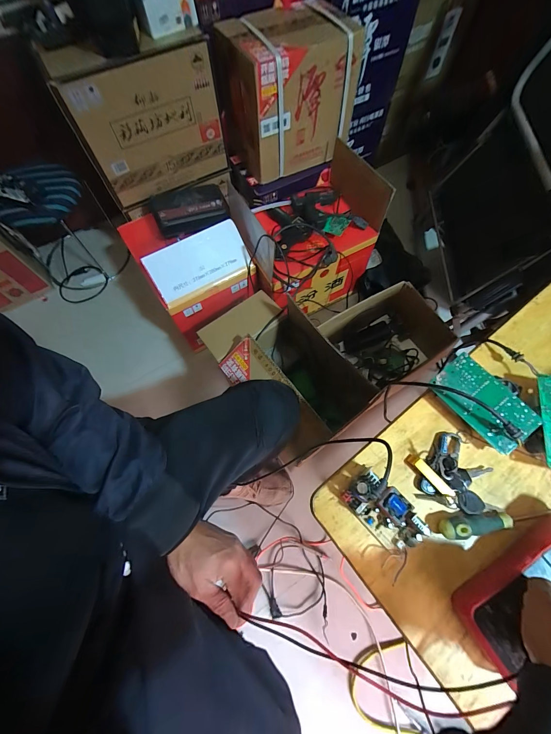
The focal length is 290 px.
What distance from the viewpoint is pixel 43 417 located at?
1.025ft

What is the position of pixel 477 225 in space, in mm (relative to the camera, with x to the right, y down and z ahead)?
(755, -528, 1087)

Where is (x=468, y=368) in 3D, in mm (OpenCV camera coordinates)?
(263, 2, 396)

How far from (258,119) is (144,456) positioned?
84.4 cm

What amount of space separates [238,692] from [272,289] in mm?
828

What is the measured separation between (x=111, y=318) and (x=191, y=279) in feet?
1.70

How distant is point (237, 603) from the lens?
35.8 centimetres

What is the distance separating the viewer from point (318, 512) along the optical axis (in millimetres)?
367

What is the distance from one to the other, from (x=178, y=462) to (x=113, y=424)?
4.29 inches

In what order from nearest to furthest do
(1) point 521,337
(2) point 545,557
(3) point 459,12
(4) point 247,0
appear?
(2) point 545,557
(1) point 521,337
(4) point 247,0
(3) point 459,12

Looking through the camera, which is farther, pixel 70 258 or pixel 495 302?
pixel 70 258

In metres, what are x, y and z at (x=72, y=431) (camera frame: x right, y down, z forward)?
(-0.234, 0.075, 0.335)

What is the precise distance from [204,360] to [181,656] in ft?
2.51

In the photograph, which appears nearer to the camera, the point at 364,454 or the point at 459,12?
the point at 364,454

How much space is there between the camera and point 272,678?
1.636ft

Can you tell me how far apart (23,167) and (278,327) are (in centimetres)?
91.7

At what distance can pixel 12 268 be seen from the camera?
995 millimetres

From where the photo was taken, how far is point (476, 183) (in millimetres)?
966

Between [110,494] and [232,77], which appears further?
[232,77]

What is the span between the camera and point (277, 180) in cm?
91.9

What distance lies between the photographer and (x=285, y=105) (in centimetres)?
74.2

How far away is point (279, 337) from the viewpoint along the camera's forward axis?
84.0 cm

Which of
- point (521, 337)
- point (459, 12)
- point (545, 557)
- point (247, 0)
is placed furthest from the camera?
point (459, 12)
